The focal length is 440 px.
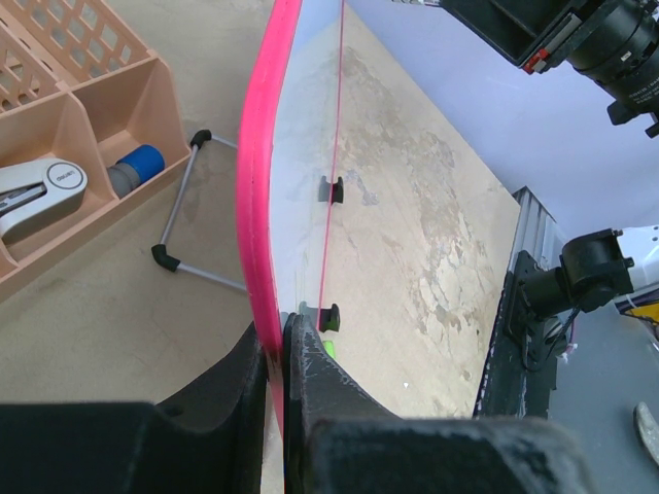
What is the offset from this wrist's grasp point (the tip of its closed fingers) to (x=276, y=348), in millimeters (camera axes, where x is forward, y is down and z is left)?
(-36, -1, -1)

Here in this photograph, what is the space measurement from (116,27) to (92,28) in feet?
0.10

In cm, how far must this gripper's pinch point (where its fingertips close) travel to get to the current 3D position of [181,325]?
21.4

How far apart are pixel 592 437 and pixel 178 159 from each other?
0.66m

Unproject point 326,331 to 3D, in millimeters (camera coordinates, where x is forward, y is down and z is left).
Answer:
(422, 81, 3)

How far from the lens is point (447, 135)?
0.80 metres

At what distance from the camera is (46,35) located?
35.1 centimetres

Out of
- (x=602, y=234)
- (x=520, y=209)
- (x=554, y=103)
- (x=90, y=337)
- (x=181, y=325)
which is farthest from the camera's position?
(x=520, y=209)

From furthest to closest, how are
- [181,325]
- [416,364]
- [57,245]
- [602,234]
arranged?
[602,234], [416,364], [181,325], [57,245]

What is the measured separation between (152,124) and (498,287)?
1.753 feet

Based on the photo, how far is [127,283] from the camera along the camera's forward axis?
322 mm

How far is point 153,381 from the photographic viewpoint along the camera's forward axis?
0.30 m

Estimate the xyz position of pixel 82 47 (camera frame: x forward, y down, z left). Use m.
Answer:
(0.343, -0.159, 0.197)

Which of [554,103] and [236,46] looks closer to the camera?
[236,46]

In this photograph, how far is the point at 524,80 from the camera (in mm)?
784

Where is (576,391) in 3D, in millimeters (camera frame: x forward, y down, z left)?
(662, 214, -363)

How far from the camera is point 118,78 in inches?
11.77

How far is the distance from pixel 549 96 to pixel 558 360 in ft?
1.47

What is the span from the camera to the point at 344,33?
0.73 m

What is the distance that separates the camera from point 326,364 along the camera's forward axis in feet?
0.32

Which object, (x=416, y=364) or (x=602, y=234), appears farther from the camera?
(x=602, y=234)

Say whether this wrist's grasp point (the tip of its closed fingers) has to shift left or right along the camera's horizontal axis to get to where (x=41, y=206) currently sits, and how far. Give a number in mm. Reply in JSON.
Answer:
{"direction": "left", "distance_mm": 159}

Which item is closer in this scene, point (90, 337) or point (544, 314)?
point (90, 337)

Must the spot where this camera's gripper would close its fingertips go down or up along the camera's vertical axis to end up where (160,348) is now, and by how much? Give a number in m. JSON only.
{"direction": "down", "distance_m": 0.048}

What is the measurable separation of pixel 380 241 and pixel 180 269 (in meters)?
0.26

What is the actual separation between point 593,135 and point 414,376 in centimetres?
59.2

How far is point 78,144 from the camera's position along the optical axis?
0.28 m
